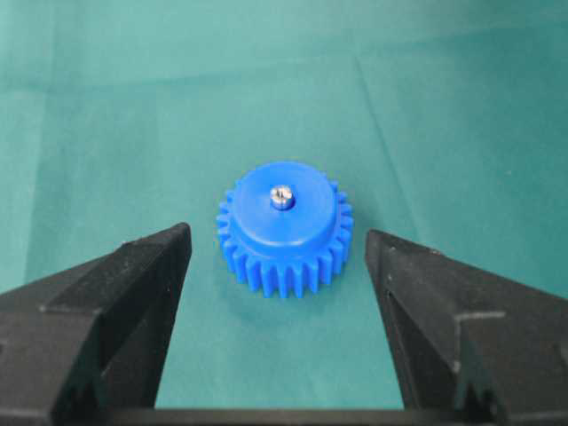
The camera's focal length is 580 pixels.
Input: Nearer to camera: the gear located at (x=284, y=226), or pixel (x=75, y=349)?
Output: Pixel (x=75, y=349)
Input: Tell me the distance between the gear located at (x=284, y=226) and pixel (x=75, y=349).
Output: 8.9 inches
Input: Could you figure out which of pixel (x=543, y=122) and pixel (x=496, y=14) is farther away?
Output: Pixel (x=496, y=14)
Input: What's the camera depth reading for pixel (x=60, y=100)?
Output: 17.1 inches
Input: What distance separates pixel (x=469, y=240) from the camera?
Output: 13.9 inches
Input: What's the z-distance of pixel (x=560, y=24) from the camera?
Output: 18.3 inches
